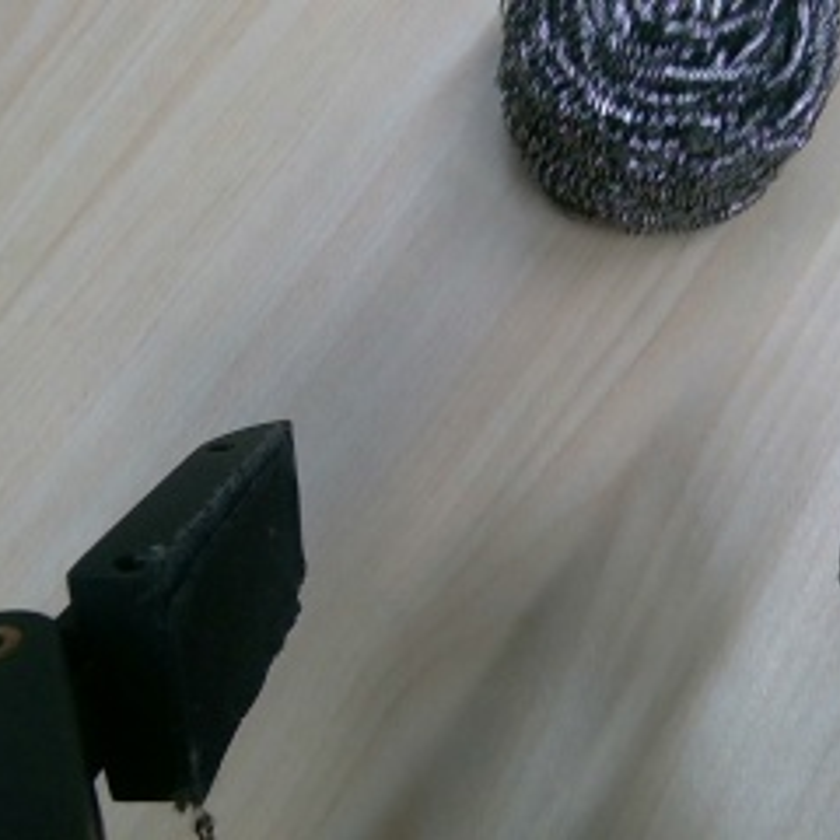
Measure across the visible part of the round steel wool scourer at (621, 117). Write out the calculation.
Physical span ≈ 5.3 cm
Endpoints: (505, 117), (817, 117)
Span in the image = 817 - 505 = 312 px
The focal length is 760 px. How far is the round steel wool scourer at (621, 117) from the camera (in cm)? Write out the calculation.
Depth = focal length · physical span / span in the image = 760 · 5.3 / 312 = 12.9 cm
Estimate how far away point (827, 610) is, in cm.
14.2
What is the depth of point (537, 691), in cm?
14.0
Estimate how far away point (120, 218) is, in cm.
15.6
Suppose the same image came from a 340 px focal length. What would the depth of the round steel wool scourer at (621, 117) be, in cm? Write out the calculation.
Depth = focal length · physical span / span in the image = 340 · 5.3 / 312 = 5.8 cm
